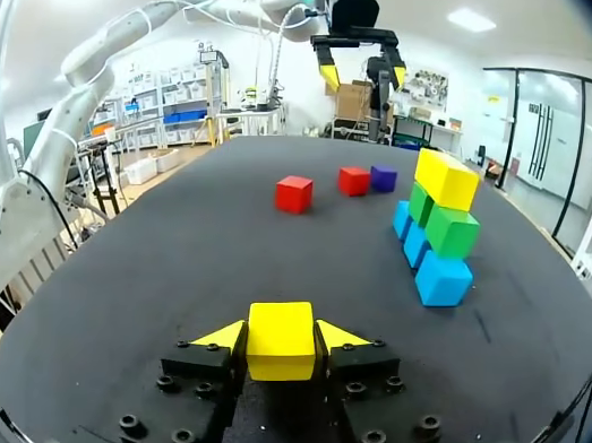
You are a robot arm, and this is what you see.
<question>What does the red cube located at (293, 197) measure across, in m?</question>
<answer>about 0.039 m</answer>
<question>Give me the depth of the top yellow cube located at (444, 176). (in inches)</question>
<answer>about 5.4 in</answer>
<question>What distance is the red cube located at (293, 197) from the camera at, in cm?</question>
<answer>about 24.8 cm</answer>
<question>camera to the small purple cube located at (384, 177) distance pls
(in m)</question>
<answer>about 0.312 m</answer>
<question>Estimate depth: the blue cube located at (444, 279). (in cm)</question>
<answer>about 13.3 cm</answer>
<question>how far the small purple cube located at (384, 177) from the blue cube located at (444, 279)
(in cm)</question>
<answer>about 21.3 cm</answer>
